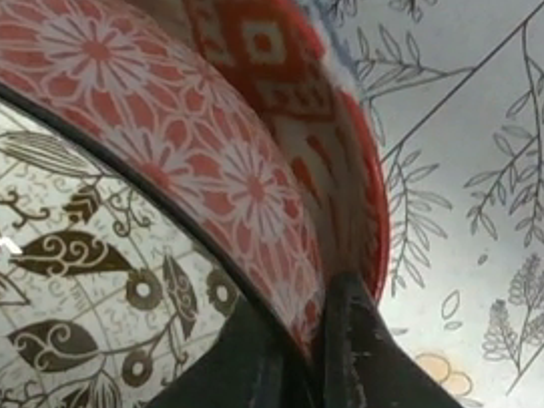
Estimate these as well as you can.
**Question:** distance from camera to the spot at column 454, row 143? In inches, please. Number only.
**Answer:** 7.4

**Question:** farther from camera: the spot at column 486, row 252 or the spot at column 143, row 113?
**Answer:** spot at column 486, row 252

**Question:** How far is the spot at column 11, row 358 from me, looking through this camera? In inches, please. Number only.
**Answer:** 7.1

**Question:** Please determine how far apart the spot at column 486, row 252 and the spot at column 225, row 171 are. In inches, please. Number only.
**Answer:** 4.2

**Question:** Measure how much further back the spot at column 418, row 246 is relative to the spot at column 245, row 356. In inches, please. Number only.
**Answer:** 4.0

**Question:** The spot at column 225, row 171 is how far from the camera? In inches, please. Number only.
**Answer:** 4.3

